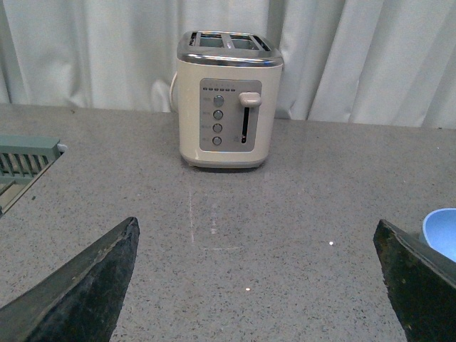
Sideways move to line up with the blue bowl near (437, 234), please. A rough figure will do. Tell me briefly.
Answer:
Around 25 centimeters to the right.
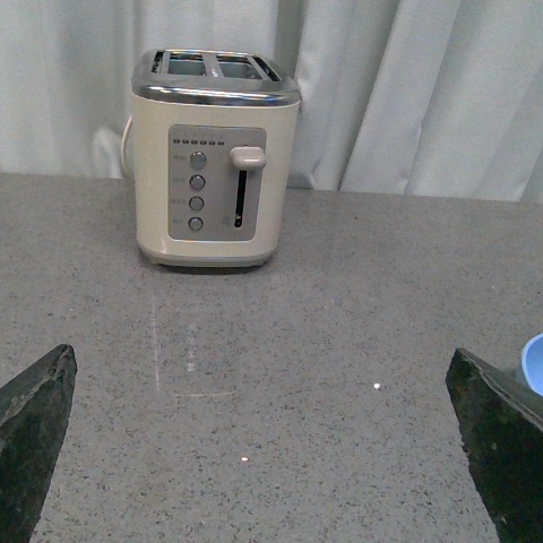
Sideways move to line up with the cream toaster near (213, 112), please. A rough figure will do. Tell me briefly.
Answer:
Around 1 centimeter to the left.
